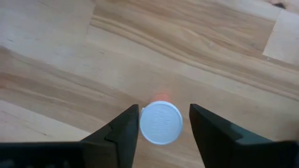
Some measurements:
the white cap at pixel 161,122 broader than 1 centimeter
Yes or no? Yes.
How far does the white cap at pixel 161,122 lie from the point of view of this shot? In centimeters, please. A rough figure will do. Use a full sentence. The estimated depth of the white cap at pixel 161,122 from the camera is 9 centimeters.
